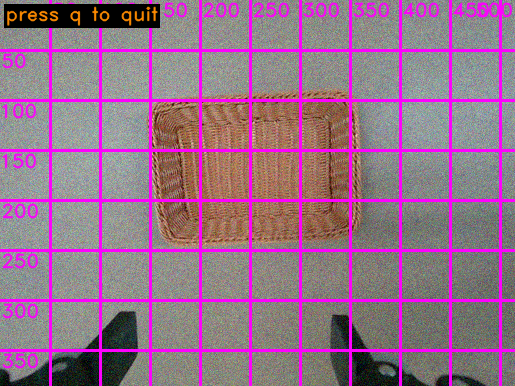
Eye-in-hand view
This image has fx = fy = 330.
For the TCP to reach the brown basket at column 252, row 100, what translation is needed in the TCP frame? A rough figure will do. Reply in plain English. The end effector reaches the brown basket at column 252, row 100 with its fingertips after moving 0.01 meters to the right, 0.20 meters up and 0.39 meters forward.
